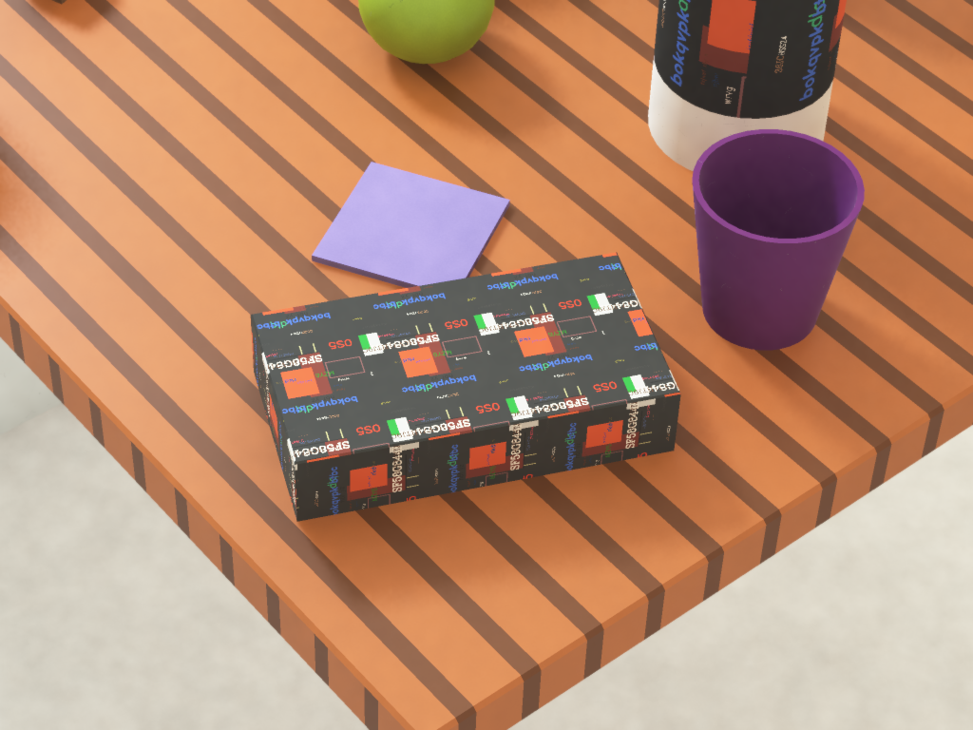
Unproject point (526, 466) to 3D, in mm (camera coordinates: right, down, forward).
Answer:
(17, 43, 1049)

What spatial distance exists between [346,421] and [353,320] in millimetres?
60

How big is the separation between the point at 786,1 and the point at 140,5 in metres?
0.356

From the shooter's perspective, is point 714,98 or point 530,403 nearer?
point 530,403

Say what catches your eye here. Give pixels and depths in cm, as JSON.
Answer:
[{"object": "cup", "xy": [776, 202], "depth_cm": 112.4}, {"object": "tile", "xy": [410, 228], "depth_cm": 115.9}]

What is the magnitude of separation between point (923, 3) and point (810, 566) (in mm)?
999

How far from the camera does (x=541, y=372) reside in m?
1.049

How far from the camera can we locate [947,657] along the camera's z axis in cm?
215.5

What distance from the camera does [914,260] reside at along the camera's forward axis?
3.802 feet

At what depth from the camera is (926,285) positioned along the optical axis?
1147mm

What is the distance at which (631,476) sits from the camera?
41.68 inches

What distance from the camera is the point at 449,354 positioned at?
41.53 inches

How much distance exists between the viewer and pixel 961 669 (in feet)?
7.040

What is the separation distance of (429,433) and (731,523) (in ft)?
0.441

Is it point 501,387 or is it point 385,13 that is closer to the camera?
point 501,387

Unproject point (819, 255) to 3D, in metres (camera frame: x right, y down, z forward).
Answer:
(0.144, -0.047, 1.065)

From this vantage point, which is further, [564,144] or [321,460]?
[564,144]

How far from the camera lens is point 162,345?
110.6 cm
